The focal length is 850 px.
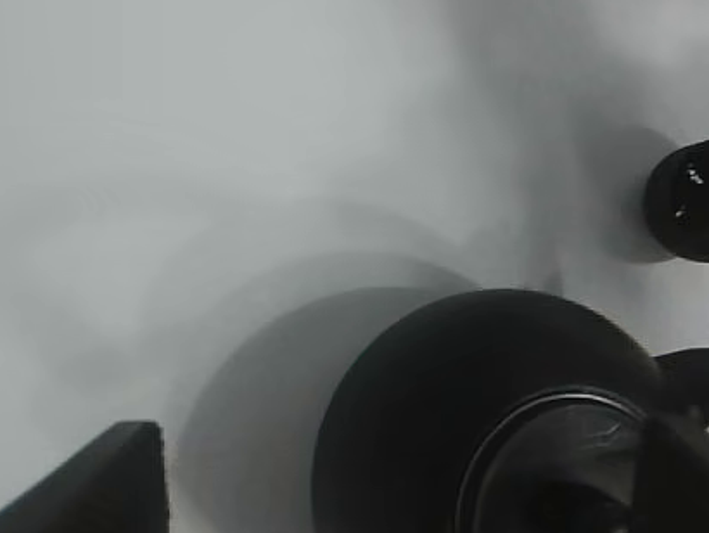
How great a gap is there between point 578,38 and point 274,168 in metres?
0.145

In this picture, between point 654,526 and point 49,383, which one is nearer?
point 654,526

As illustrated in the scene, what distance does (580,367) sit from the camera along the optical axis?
0.262m

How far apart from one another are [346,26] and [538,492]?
19.0 centimetres

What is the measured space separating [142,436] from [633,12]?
32.7cm

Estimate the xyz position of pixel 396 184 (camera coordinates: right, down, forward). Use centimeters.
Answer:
(1.7, -3.3, 33.7)

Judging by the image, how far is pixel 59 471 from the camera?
0.336ft

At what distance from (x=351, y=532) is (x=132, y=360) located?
0.101m

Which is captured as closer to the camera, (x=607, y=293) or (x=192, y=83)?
(x=192, y=83)

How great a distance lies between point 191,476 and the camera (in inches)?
12.30

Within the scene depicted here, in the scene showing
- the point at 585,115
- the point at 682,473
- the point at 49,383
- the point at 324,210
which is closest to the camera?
the point at 682,473

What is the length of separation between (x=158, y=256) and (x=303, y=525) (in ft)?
0.372

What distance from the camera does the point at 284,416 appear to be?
32.2cm

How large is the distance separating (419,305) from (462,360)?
75 millimetres

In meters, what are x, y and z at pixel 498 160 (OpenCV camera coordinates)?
(0.060, -0.044, 0.349)

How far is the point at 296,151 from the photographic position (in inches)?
12.83

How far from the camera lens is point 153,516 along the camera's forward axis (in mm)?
115

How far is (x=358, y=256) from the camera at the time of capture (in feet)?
1.087

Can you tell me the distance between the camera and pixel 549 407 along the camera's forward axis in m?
0.251

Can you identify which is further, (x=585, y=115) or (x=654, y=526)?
(x=585, y=115)

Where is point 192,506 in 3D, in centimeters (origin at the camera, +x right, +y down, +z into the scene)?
(-5.8, 8.6, 31.2)

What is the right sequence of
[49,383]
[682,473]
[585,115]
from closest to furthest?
[682,473] → [49,383] → [585,115]

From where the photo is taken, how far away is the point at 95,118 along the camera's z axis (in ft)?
1.006
